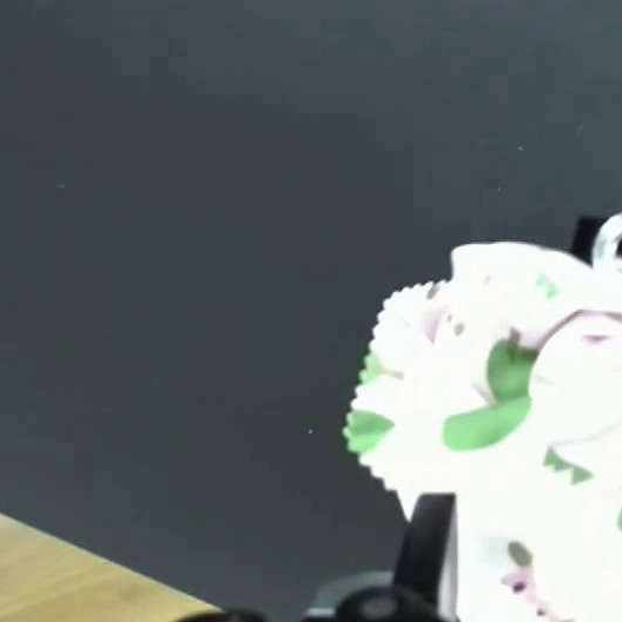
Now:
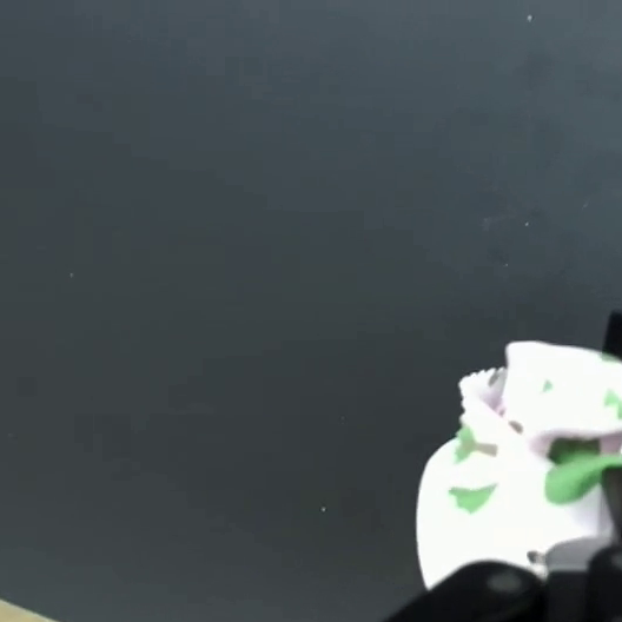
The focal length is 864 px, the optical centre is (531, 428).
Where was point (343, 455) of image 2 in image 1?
[332, 375]
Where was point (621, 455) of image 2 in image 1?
moved
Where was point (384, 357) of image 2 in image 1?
[374, 278]
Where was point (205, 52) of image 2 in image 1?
out of view
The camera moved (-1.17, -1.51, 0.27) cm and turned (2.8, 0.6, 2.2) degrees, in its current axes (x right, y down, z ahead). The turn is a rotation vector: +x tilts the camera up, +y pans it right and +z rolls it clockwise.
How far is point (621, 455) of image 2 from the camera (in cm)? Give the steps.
Match in image 1: it moved, so can't triangulate
Depth by eye ≈ 16.5 cm
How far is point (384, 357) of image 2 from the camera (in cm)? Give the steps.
Match in image 1: (374, 278)
Lens distortion: small
With the camera's turn undone = (374, 278) rotated by (-2.8, -0.6, -2.2) degrees = (361, 327)
Shift in y = 327 − 357 = -30 px
Pixels from centre = 327 − 428 = -101 px
Depth = (focal length × move down − pixels from centre × move ahead) / shift = (864 × (-1.51) − (-101) × 0.27) / (-30) = (-1304.64 − (-27.27)) / (-30) = -1277.37 / (-30) = 42.6 cm
